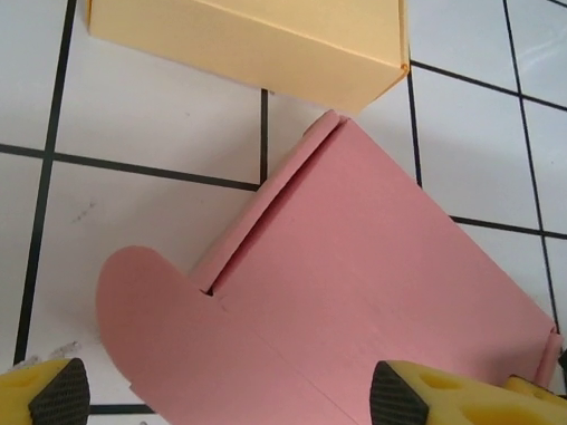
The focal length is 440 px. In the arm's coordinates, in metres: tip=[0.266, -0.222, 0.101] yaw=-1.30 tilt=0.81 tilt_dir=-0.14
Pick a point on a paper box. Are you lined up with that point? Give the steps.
Paper box: at (306, 25)
Where the gripper would land if lowered straight down: (138, 361)
Offset right in the image ~ 0.059 m
Offset up in the image ~ 0.145 m
Image right, in the arm's axes = (cos(yaw), sin(yaw)) = (cos(-1.30), sin(-1.30)) = (0.267, -0.964)
Image up, in the arm's axes = (-sin(yaw), cos(yaw)) = (0.964, 0.267)
Move = offset right * image right + offset up * image up = 0.059 * (0.267, -0.964) + 0.145 * (0.964, 0.267) = (0.156, -0.018) m
New position = tip + move = (0.266, -0.222) + (0.156, -0.018) = (0.422, -0.240) m
Distance to move = sqrt(0.156**2 + (-0.018)**2) = 0.157 m
Lined up (within 0.02 m)? 0.157 >= 0.02, so no
